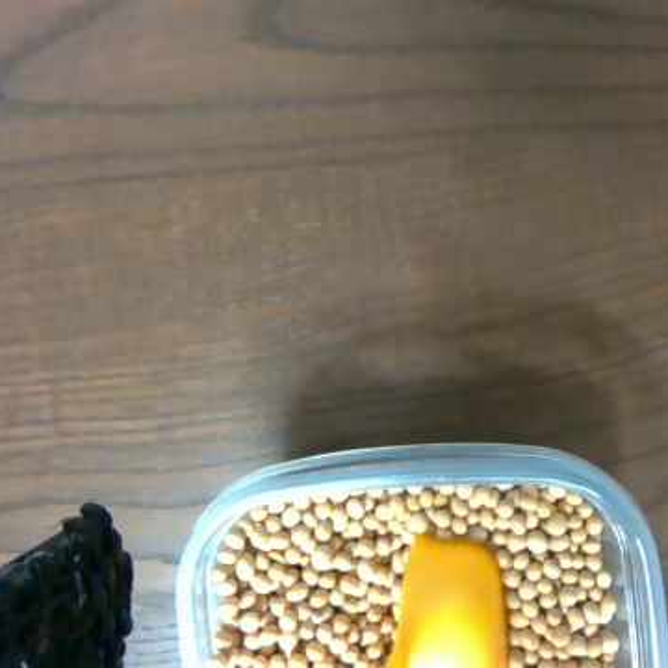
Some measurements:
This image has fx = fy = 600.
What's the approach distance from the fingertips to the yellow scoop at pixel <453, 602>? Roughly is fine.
About 3 inches
